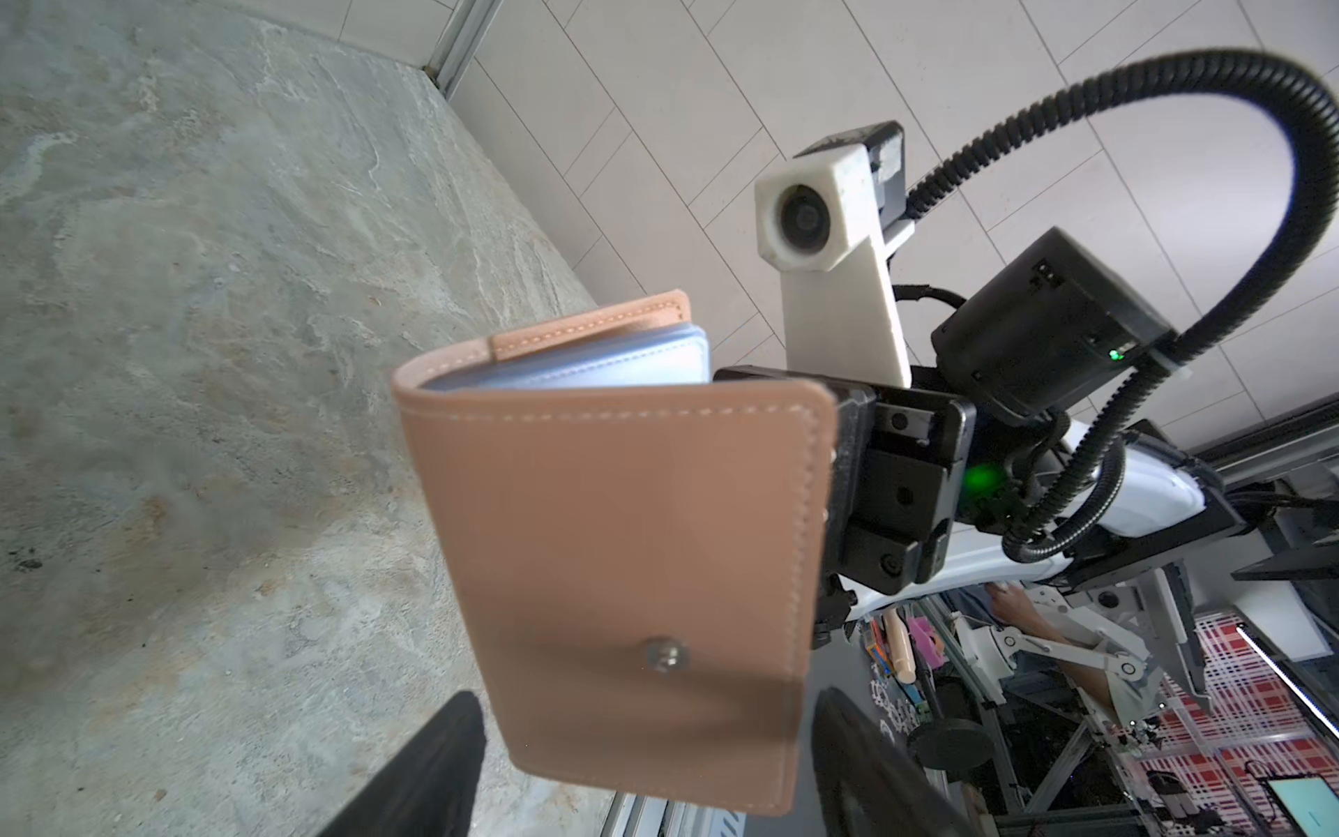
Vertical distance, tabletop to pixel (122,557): 0.000 m.
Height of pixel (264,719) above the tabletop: 0.000 m.
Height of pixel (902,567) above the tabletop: 0.273 m.
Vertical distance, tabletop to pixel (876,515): 0.272 m.
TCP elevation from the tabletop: 0.242 m.
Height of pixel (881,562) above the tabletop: 0.267 m.
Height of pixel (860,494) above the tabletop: 0.271 m.
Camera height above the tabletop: 0.316 m.
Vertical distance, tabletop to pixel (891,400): 0.297 m.
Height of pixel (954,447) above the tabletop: 0.306 m.
